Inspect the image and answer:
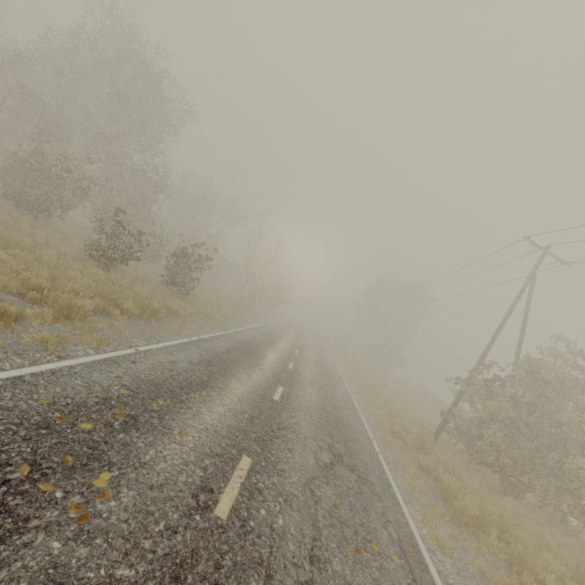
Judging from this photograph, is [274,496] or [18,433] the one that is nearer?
[18,433]

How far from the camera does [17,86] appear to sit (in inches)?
626

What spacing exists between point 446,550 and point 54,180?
22308mm

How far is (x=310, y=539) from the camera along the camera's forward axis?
4.00 metres

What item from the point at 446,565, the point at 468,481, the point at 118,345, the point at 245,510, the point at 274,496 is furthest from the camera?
the point at 468,481

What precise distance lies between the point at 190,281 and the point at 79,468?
15778 millimetres

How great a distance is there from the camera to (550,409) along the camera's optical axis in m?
13.2

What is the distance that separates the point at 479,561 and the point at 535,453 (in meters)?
8.58

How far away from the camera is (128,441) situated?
13.2 ft

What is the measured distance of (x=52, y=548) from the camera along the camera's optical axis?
242cm

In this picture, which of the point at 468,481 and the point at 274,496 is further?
the point at 468,481

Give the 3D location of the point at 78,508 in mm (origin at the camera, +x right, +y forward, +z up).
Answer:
(-2060, 2811, -2077)

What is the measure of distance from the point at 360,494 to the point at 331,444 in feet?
5.52

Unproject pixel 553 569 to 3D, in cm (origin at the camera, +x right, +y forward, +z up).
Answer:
(652, 730, -693)

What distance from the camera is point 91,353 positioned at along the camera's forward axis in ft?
20.5

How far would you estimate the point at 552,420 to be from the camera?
1280 centimetres

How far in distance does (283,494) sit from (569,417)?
45.1 ft

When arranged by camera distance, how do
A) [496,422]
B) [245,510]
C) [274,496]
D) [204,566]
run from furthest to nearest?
[496,422] → [274,496] → [245,510] → [204,566]

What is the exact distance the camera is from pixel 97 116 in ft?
62.5

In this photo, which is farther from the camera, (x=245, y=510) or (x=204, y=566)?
(x=245, y=510)

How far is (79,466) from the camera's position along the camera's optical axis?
3289 millimetres
